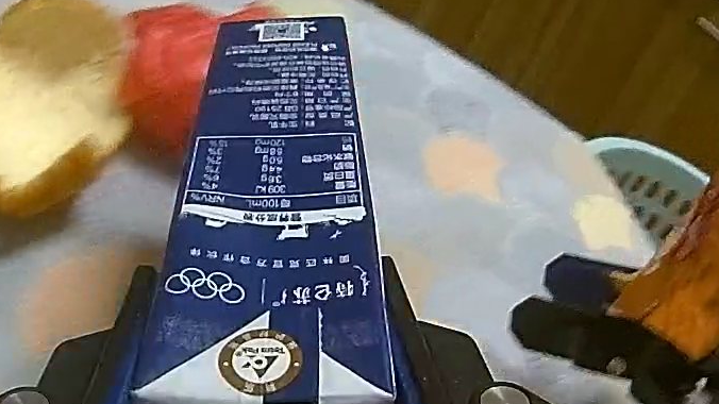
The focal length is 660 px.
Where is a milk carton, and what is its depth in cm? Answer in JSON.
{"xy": [265, 358], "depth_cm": 8.8}
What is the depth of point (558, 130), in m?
0.383
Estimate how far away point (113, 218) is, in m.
0.234
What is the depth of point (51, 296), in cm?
20.1
